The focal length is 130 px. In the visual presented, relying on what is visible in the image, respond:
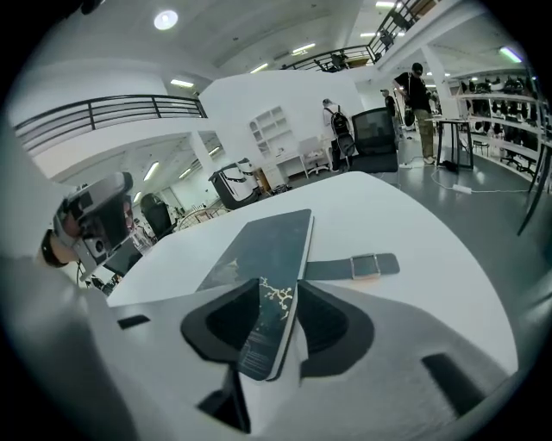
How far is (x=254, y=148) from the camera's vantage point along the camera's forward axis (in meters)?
3.355

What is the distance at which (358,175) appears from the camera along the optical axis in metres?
0.283

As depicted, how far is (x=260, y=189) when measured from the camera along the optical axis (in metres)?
3.448

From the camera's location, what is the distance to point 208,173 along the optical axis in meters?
3.140

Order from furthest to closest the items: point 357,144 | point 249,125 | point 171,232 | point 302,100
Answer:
point 249,125, point 302,100, point 357,144, point 171,232

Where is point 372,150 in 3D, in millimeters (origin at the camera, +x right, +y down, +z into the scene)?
(1134, -794, 1251)

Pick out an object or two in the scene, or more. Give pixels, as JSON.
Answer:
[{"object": "dark closed notebook", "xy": [259, 249]}, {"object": "clasp", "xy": [363, 266]}]

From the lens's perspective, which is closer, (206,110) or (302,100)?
(302,100)

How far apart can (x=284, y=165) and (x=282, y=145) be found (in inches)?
22.69

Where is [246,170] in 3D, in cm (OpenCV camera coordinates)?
(-80.6, -123.1, 326.8)

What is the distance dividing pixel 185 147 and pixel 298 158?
389.1 centimetres

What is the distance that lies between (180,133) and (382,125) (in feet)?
12.679

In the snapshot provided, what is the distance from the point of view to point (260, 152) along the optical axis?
3.327 meters

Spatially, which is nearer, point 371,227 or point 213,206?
point 371,227

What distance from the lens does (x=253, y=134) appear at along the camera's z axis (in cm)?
311.1

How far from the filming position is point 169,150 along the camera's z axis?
3.214m

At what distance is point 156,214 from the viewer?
1.118 metres

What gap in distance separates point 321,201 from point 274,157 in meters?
3.449
